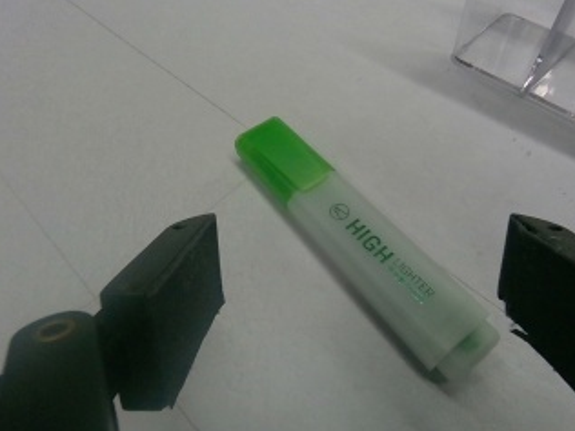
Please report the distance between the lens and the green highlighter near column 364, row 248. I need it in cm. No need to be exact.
around 13 cm
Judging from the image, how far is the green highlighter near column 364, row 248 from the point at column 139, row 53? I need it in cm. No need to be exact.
around 18 cm
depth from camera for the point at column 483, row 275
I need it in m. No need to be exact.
around 0.14 m
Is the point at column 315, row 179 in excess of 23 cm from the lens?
nope
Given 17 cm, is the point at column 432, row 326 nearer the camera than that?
yep
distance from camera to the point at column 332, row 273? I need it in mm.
around 146 mm
